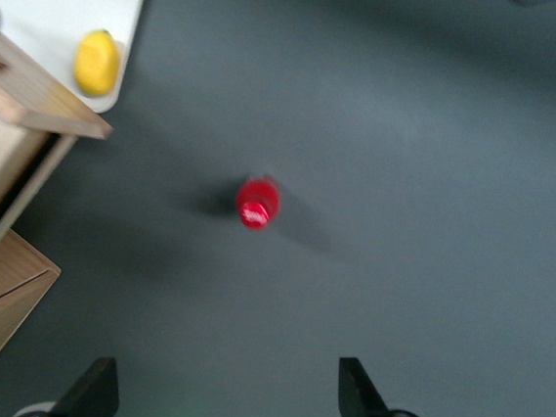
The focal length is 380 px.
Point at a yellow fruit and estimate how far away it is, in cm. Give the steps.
Location: (98, 61)
Endpoints: (73, 63), (119, 63)
Size in pixels = 119 − 73 = 46 px
Physical size ≈ 5.8 cm
Depth = focal length × physical size / size in pixels = 380 × 5.8 / 46 = 47.9 cm
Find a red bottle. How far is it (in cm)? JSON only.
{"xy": [256, 203], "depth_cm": 39.0}
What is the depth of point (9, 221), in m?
0.373
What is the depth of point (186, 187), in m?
0.566
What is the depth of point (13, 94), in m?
0.261
